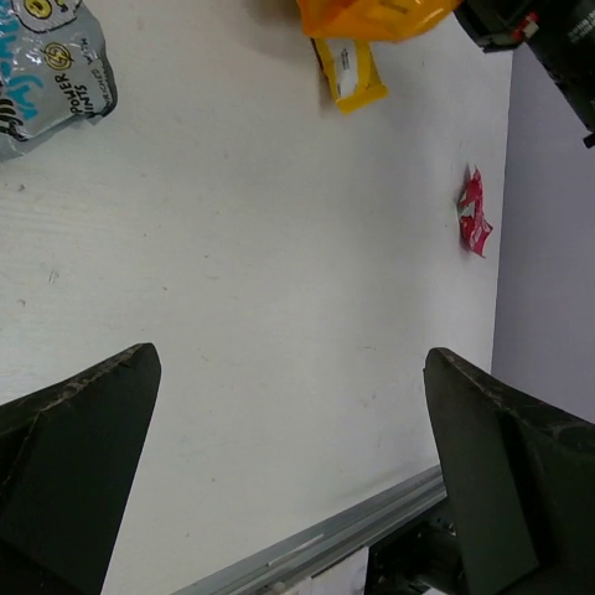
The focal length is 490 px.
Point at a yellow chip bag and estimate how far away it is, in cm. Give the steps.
Position in the image: (347, 61)
Opposite edges: (327, 78), (373, 59)
Apparent size = sqrt((373 - 327)^2 + (78 - 59)^2) = 50 px
True size: about 4.1 cm
Distance from the camera = focal length * true size / apparent size = 490 * 4.1 / 50 = 40.2 cm
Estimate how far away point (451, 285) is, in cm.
61.4
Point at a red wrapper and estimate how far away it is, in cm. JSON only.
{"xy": [474, 228], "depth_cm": 62.6}
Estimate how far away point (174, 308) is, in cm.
30.6
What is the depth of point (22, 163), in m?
0.234
